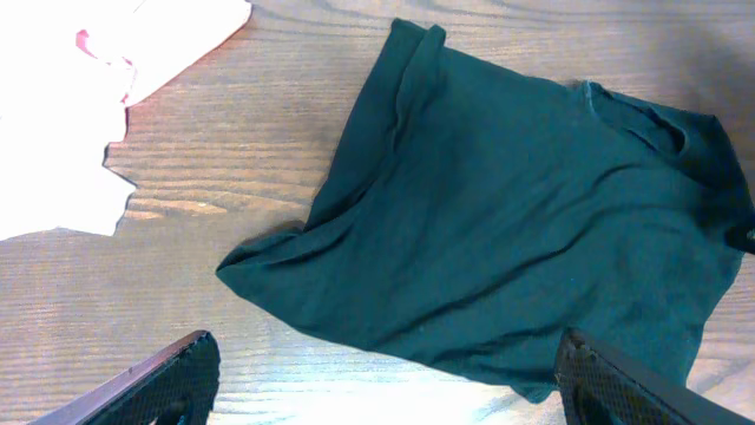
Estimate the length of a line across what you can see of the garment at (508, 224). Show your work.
True span: about 39.7 cm
Edge pixels: (331, 167), (723, 294)
Apparent span = sqrt((723 - 331)^2 + (294 - 167)^2) = 412 px
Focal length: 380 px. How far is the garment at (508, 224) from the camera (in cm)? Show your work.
Depth = focal length * true span / apparent span = 380 * 39.7 / 412 = 36.6 cm
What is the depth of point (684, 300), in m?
0.361
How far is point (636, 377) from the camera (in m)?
0.067
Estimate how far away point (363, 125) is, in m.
0.392
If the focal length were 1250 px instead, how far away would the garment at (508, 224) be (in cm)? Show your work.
Depth = focal length * true span / apparent span = 1250 * 39.7 / 412 = 120.4 cm
